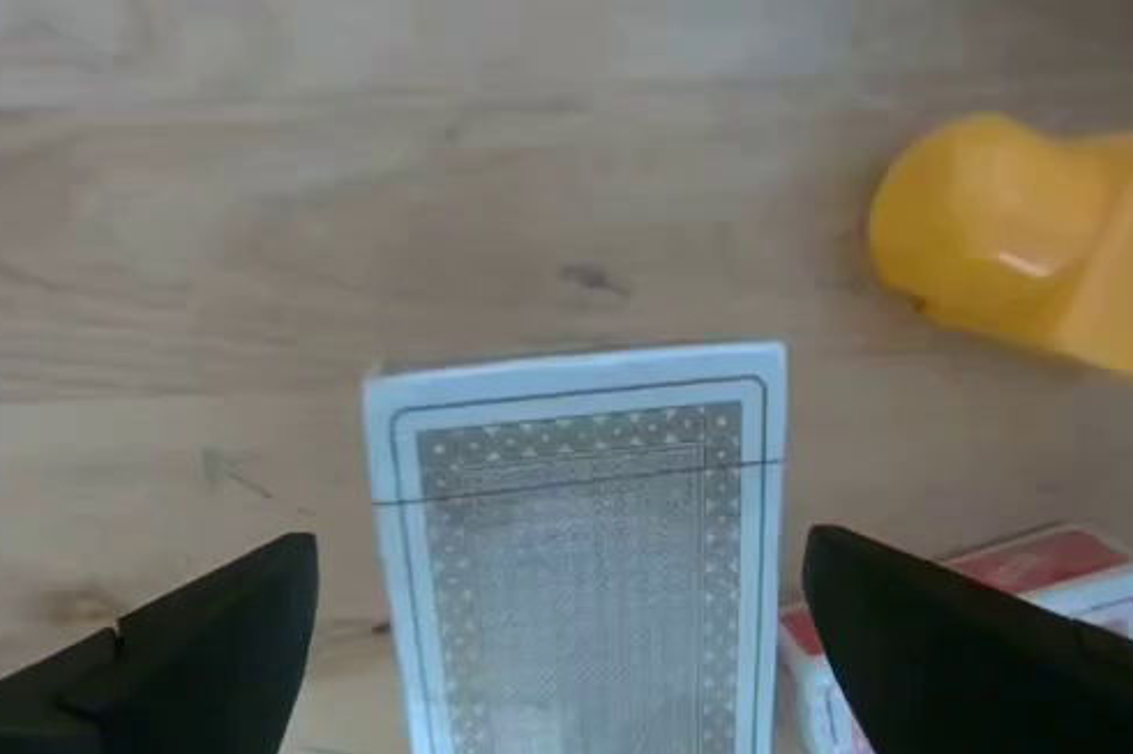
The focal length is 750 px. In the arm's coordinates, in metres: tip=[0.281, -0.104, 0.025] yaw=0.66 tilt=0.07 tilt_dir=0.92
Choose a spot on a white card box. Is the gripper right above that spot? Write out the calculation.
White card box: at (580, 575)
Where the gripper would land: (543, 507)
Gap right in the image ≈ 0.007 m
Gap up in the image ≈ -0.013 m
Image right, in the arm's axes = (cos(yaw), sin(yaw)) = (cos(0.66), sin(0.66)) = (0.790, 0.613)
Image up, in the arm's axes = (-sin(yaw), cos(yaw)) = (-0.613, 0.790)
Move = gap right × image right + gap up × image up = 0.007 × (0.790, 0.613) + (-0.013) × (-0.613, 0.790) = (0.013, -0.006) m
Goal = tip + move = (0.281, -0.104) + (0.013, -0.006) = (0.294, -0.110) m
Distance to move = √(0.013² + (-0.006)²) = 0.014 m
Lined up (within 0.02 m)? 0.014 < 0.02, so yes
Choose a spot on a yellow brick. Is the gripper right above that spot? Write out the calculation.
Yellow brick: at (1037, 231)
Where the gripper would land: (543, 507)
Gap right in the image ≈ 0.069 m
Gap up in the image ≈ 0.044 m
Image right, in the arm's axes = (cos(yaw), sin(yaw)) = (cos(0.66), sin(0.66)) = (0.790, 0.613)
Image up, in the arm's axes = (-sin(yaw), cos(yaw)) = (-0.613, 0.790)
Move = gap right × image right + gap up × image up = 0.069 × (0.790, 0.613) + 0.044 × (-0.613, 0.790) = (0.028, 0.077) m
Goal = tip + move = (0.281, -0.104) + (0.028, 0.077) = (0.309, -0.027) m
Distance to move = √(0.028² + 0.077²) = 0.082 m
Lined up (within 0.02 m)? 0.082 ≥ 0.02, so no
